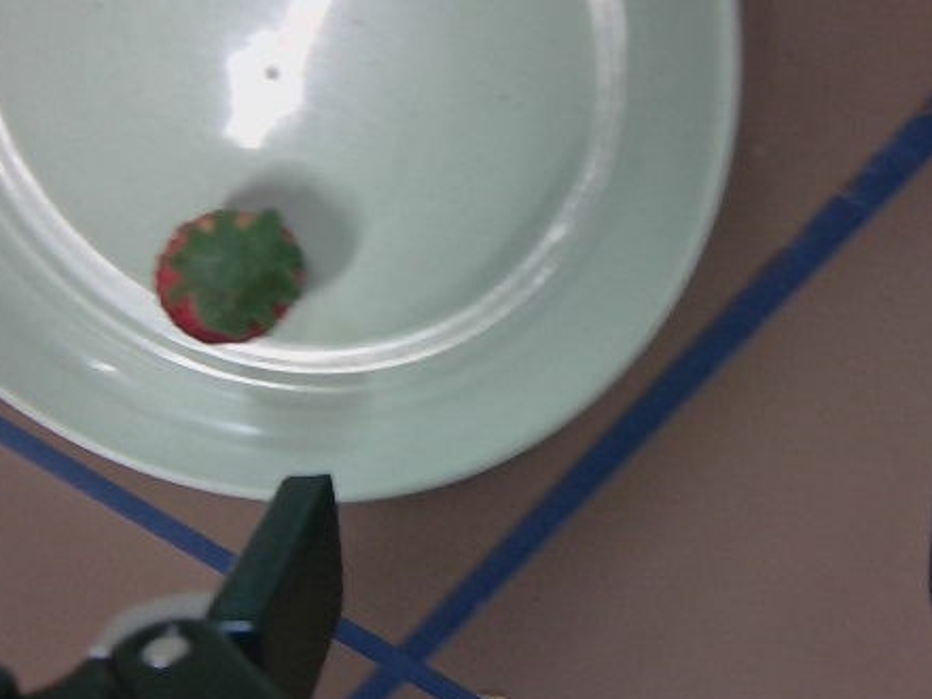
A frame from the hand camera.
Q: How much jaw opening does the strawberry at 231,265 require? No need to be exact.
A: 3 centimeters.
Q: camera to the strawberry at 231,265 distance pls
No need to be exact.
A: 21 centimeters.
